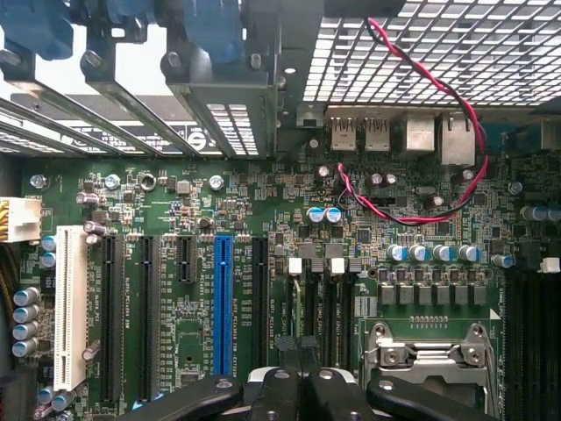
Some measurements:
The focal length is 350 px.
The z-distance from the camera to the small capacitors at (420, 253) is 7.5 in.
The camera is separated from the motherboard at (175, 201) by 7.7 in.
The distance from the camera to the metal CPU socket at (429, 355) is 7.5 in.
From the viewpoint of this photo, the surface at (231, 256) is 7.5 in away.
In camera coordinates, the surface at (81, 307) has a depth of 7.5 in.
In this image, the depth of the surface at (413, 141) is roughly 6.7 in.
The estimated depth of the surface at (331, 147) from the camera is 7.2 in.
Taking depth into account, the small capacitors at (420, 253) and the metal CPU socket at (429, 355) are 2.3 in apart.
